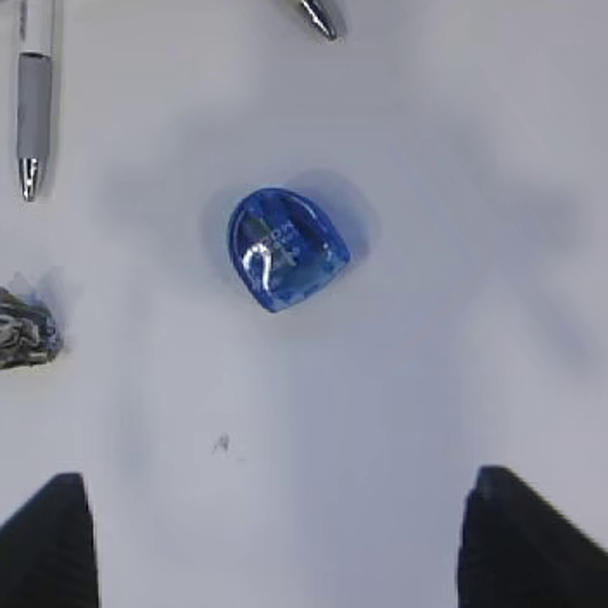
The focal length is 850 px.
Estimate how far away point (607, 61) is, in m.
0.28
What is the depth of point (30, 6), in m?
0.32
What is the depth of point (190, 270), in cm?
32.0
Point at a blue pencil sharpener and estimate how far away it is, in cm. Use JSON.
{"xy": [285, 246], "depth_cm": 29.2}
